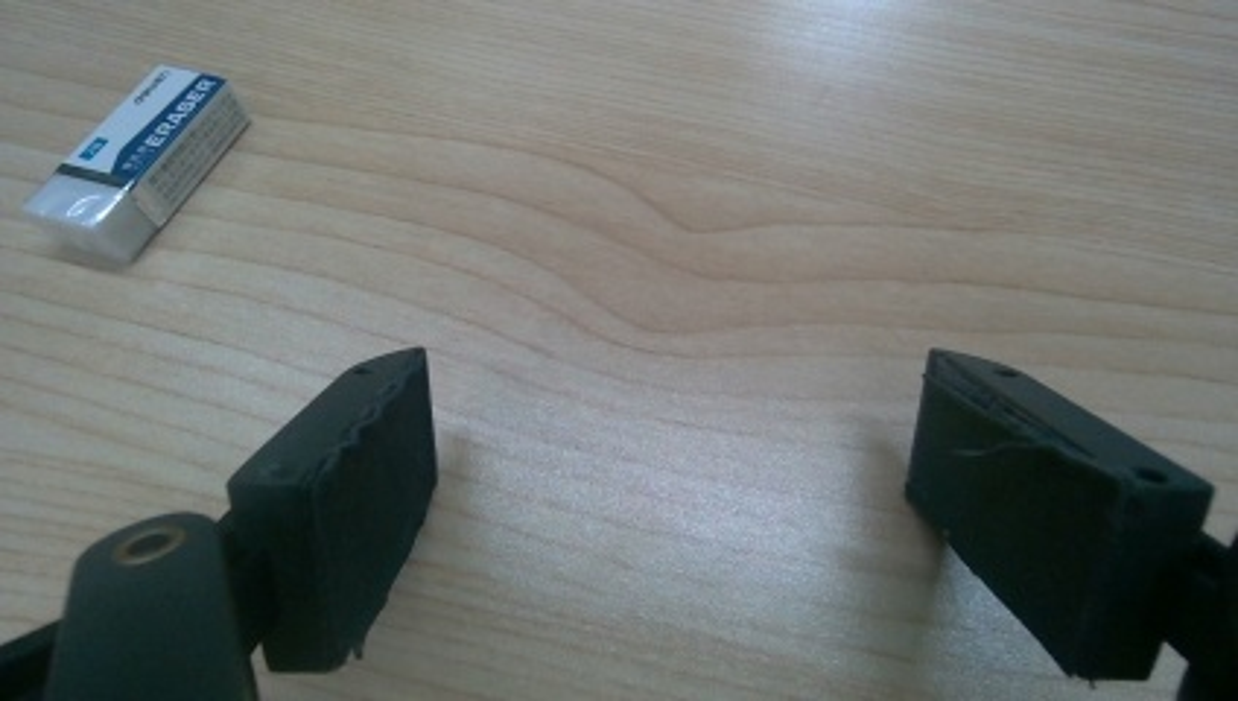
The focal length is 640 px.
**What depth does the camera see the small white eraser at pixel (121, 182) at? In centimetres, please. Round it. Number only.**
12

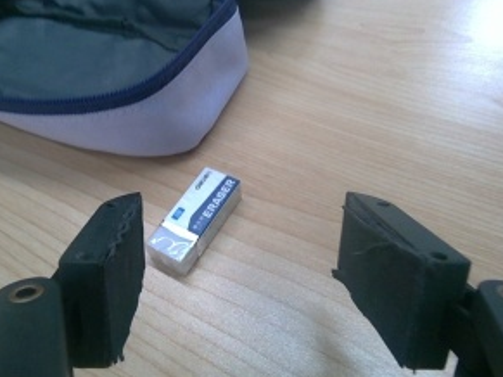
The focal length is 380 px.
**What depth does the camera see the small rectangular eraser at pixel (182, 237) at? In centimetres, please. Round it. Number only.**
14

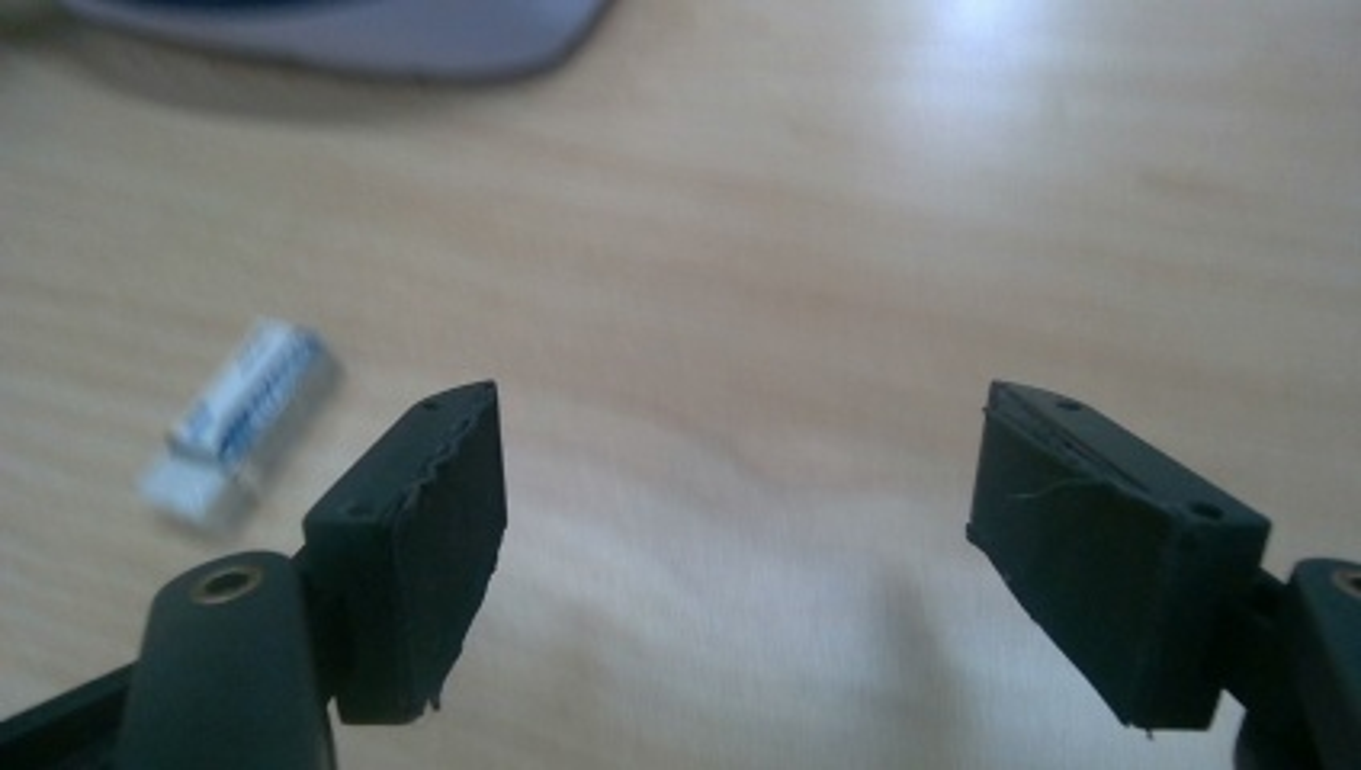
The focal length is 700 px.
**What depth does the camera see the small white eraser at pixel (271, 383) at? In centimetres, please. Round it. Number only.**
14

